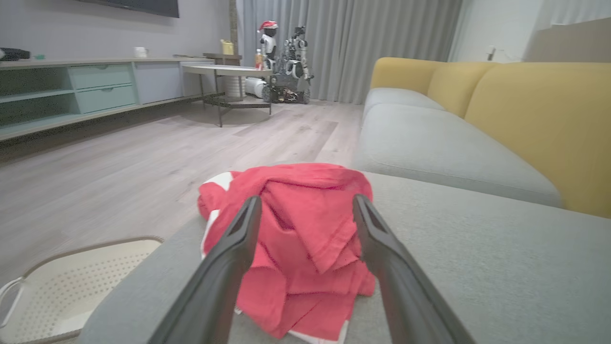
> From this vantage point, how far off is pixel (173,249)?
0.300 m
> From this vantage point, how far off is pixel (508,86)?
1.032 m
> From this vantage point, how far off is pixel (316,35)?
3.360 m
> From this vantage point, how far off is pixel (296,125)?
2.223 m
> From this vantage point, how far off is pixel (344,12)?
3.160 m
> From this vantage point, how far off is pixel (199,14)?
2.634 m
